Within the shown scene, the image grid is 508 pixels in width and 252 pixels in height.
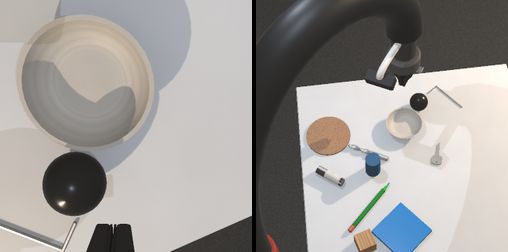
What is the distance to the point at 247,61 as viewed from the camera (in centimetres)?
19.8

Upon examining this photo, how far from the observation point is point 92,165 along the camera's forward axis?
20.2 cm

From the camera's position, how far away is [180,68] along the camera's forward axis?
0.665 feet

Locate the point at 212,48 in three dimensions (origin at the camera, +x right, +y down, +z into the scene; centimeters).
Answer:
(5.5, -5.0, 19.7)

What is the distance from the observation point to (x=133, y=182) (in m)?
0.23

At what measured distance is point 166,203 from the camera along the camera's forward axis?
0.775 feet

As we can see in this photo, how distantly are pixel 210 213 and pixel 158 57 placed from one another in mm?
124

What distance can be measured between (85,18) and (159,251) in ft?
0.61

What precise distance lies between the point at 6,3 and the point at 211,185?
7.37 inches

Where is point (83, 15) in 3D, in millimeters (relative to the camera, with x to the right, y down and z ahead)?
(-24, -63, 178)

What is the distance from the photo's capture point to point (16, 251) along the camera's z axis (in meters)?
0.26

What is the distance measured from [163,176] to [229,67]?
0.09 meters

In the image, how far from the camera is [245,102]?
206 mm

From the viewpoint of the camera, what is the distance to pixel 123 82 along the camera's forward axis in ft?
0.67

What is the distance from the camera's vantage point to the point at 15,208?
0.817 feet

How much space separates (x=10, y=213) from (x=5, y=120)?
0.255 ft

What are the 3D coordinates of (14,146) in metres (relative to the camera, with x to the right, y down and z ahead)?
(-0.082, 0.015, 0.231)
